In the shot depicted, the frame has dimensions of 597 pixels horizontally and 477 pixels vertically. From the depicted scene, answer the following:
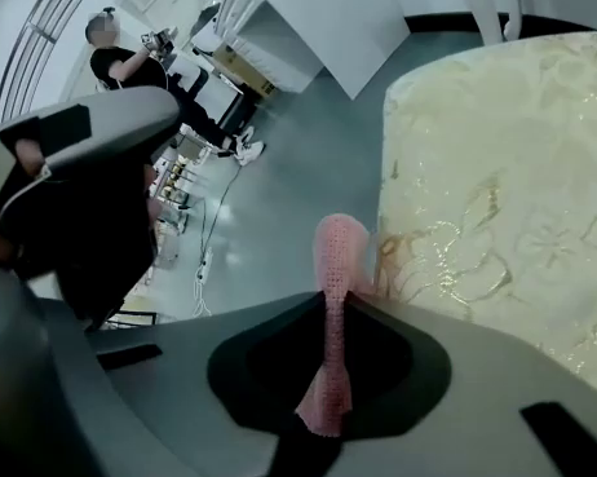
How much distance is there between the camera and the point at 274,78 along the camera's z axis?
1.183 meters

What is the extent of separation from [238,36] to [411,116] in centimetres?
137.5

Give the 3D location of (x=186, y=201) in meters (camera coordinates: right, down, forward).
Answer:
(-1.608, -0.475, 2.667)

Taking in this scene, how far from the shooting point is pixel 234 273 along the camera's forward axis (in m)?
1.128

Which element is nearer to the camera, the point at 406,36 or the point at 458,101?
the point at 458,101

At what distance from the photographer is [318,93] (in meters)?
1.008

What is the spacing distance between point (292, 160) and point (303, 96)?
58.5 cm

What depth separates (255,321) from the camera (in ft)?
0.264

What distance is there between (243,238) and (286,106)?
1.002m

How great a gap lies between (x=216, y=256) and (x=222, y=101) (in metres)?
1.552

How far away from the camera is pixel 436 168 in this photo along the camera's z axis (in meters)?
0.089

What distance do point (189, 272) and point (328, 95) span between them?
1.752 m

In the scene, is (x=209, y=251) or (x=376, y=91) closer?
(x=376, y=91)

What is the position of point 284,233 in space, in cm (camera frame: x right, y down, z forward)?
(-6.1, -2.2, 88.8)

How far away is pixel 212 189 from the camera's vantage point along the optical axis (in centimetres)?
190.0

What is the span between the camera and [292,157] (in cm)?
100.5

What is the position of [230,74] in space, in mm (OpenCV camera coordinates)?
(-751, -1548, 1501)

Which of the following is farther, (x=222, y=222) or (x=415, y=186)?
(x=222, y=222)

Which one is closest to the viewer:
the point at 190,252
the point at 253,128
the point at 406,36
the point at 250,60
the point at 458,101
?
the point at 458,101

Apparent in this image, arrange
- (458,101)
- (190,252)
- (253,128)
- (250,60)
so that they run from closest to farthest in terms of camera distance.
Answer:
(458,101)
(250,60)
(253,128)
(190,252)

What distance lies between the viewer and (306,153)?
92.3 centimetres

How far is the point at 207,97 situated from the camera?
5.293 feet

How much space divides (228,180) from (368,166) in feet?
4.428
